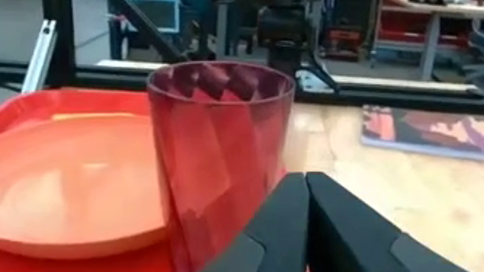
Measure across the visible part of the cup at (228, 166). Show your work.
Physical span ≈ 6.8 cm
Opposite edges: (164, 176), (281, 158)
Span in pixels = √((281 − 164)² + (176 − 158)²) = 118 px
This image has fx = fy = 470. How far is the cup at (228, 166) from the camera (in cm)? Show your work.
Depth = focal length × physical span ÷ span in pixels = 470 × 6.8 ÷ 118 = 27.1 cm
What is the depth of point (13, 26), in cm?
451.2
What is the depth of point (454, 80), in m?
3.597
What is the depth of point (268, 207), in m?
0.084
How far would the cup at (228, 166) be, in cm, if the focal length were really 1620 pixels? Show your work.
Depth = focal length × physical span ÷ span in pixels = 1620 × 6.8 ÷ 118 = 93.4 cm
